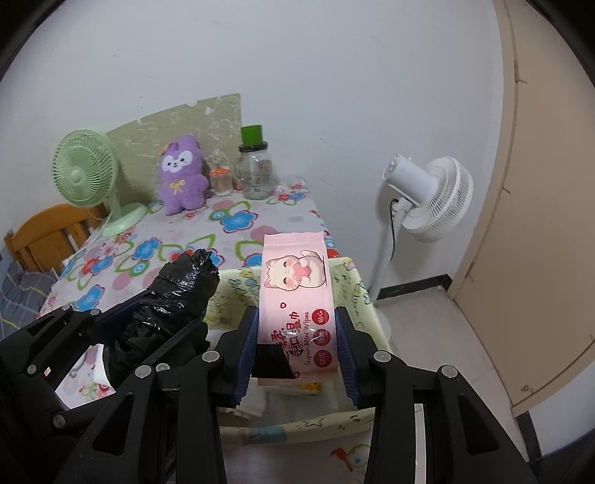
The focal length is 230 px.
What's the depth of the surface at 140,193 in this frame, in inches? Answer in JSON.
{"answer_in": 24.3}
What's the depth of the surface at 428,89 in this frame, in inches? Answer in JSON.
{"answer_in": 20.6}
What's the depth of the surface at 457,268 in this frame, in inches? Answer in JSON.
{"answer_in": 42.0}
What's the depth of the surface at 260,429 in this frame, in inches? Answer in JSON.
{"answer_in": 4.2}
What's the depth of the surface at 338,416 in this frame, in inches? Answer in JSON.
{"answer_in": 4.4}
What's the depth of the surface at 135,406 in this frame, in inches? Answer in JSON.
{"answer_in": 1.8}
Work out how far the surface at 173,269 is from the camera's viewpoint. [inches] Answer in JSON.
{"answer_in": 5.1}
What distance separates the surface at 457,268 from the surface at 135,406, in inches? Answer in JSON.
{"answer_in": 55.3}
